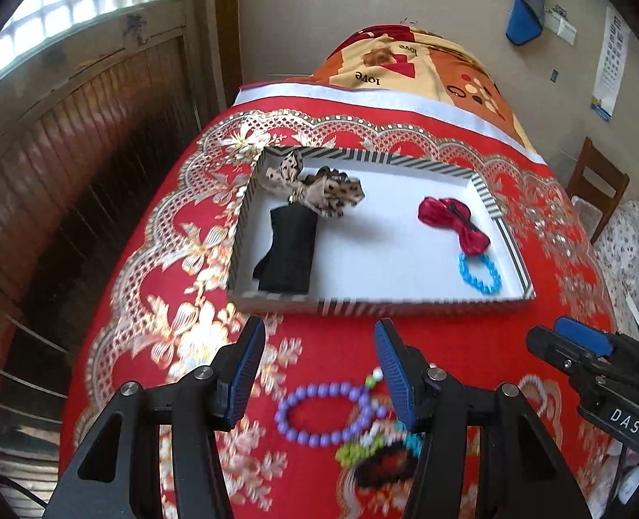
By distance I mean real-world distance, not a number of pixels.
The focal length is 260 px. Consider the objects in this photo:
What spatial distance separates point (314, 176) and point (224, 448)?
30.9 cm

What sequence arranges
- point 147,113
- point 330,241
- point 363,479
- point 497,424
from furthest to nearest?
point 147,113
point 330,241
point 363,479
point 497,424

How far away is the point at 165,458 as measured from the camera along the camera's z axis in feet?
0.483

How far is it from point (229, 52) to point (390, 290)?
0.768m

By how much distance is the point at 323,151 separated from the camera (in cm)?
33.7

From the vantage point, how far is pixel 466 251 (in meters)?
0.268

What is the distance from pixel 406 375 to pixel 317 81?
51.6 cm

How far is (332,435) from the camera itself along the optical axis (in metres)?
0.172

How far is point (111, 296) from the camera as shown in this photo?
0.228 meters

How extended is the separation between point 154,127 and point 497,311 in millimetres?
668

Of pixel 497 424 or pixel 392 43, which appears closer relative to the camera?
pixel 497 424

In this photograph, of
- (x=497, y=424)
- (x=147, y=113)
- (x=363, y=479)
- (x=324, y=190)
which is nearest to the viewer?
(x=497, y=424)

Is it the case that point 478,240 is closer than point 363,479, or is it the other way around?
point 363,479

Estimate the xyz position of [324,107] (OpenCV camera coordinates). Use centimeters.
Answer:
(0.9, -26.7, 40.5)

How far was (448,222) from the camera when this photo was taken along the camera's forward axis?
0.305 metres

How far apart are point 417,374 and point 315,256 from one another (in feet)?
0.667

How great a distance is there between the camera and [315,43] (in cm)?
56.1

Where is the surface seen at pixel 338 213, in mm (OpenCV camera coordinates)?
(20, -47, 264)

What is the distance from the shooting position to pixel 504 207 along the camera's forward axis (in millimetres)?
359

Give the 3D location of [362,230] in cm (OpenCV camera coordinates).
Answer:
(5.0, -3.4, 29.8)

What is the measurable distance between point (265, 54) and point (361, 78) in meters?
0.395

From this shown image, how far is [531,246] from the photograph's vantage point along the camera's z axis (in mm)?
314

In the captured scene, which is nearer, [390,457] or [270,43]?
[390,457]
